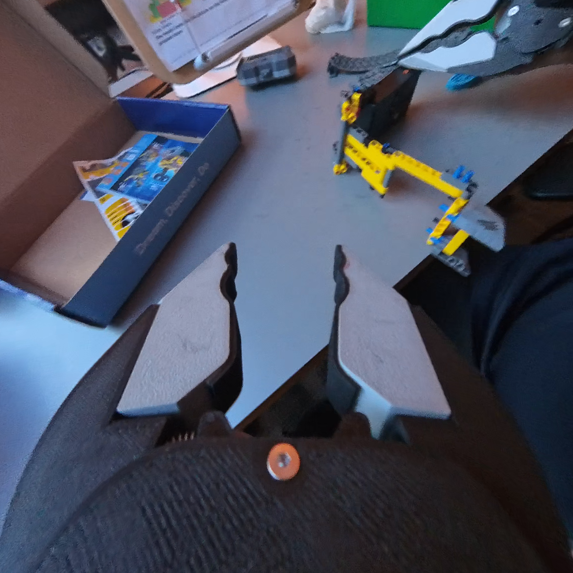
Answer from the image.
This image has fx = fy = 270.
1. Which one is closer to the lens, pixel (553, 479) or pixel (518, 326), in this image?
Pixel (553, 479).
2. Pixel (474, 205) — depth?
0.235 meters.
3. Can you tell how far pixel (171, 266) is from the camera?
0.330 meters.
